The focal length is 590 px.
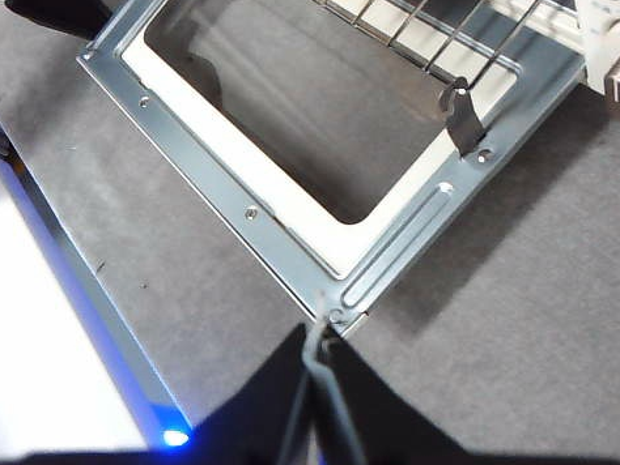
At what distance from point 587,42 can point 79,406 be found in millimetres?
352

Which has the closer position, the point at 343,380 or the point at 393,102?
the point at 343,380

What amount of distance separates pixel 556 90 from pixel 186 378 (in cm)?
25.3

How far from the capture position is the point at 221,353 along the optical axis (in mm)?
346

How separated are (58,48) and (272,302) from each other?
0.324 m

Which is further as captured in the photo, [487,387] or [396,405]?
[487,387]

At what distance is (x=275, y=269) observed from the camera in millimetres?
291

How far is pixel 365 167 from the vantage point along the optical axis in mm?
334

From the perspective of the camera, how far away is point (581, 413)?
0.828 ft

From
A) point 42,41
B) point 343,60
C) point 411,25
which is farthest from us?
point 42,41

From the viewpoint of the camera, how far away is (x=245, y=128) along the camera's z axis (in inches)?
15.12

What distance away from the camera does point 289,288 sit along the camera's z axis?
28.4 centimetres

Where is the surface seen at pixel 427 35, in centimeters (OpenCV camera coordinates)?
(6.2, -10.5, 31.3)

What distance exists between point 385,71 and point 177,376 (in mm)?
220

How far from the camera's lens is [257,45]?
40.1 cm

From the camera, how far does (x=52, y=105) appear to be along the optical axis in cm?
48.7

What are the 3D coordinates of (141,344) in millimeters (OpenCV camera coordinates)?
(-106, 71, 374)
